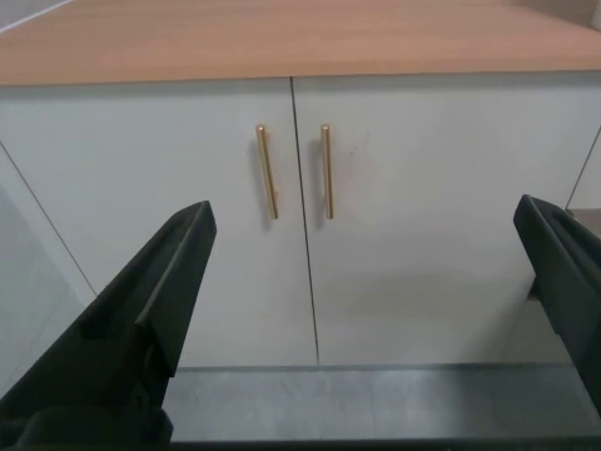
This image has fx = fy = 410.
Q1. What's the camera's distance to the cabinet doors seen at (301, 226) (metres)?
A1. approx. 0.646 metres

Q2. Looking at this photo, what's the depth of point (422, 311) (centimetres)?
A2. approx. 78.7 centimetres

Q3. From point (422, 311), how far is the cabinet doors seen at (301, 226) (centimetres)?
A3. approx. 32.8 centimetres

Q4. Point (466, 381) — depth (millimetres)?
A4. approx. 989 millimetres

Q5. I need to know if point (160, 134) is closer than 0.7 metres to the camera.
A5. yes

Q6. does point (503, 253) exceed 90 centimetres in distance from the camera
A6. no

